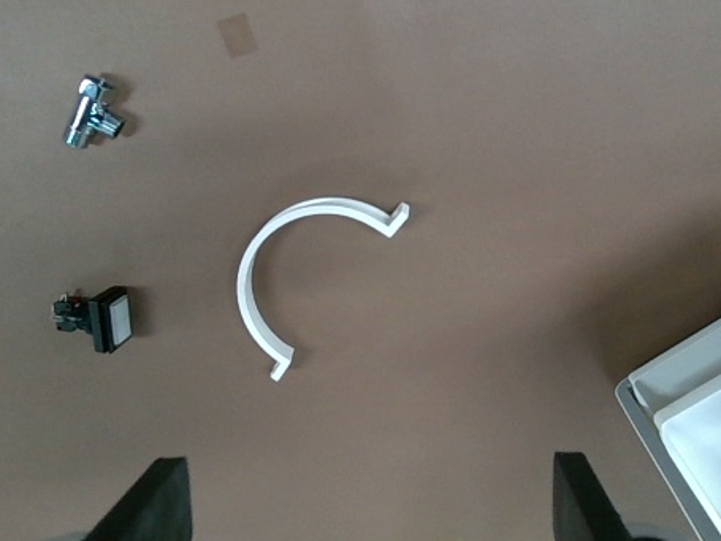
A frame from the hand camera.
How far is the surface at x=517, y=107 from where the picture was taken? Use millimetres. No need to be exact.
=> About 486 millimeters
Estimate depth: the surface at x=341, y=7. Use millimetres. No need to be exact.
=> About 466 millimeters
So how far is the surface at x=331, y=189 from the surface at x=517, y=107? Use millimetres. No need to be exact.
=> About 168 millimeters
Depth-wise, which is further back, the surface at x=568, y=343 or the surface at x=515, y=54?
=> The surface at x=568, y=343
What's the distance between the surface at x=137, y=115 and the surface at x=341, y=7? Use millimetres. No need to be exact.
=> About 187 millimeters
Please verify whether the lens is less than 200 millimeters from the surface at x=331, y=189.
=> No
